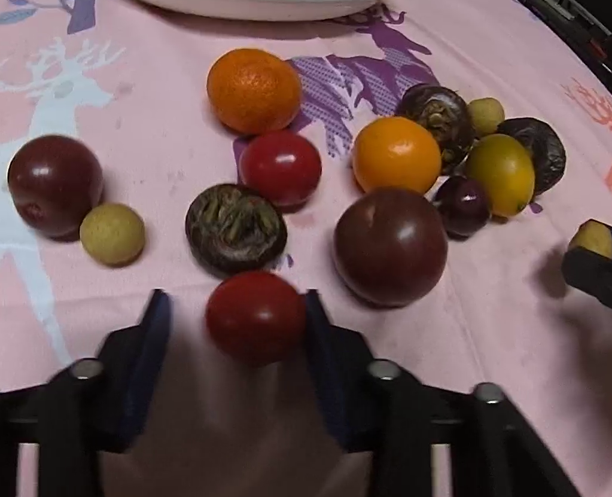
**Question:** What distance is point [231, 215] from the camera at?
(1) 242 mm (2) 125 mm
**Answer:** 2

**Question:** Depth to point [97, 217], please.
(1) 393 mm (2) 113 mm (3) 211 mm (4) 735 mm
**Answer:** 2

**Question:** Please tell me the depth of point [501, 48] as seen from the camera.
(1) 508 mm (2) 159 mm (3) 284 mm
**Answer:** 3

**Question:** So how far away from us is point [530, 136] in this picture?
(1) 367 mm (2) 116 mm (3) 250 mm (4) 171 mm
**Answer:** 4

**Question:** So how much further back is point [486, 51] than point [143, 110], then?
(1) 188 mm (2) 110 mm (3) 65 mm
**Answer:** 2

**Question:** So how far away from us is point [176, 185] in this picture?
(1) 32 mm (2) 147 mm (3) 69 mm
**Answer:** 2

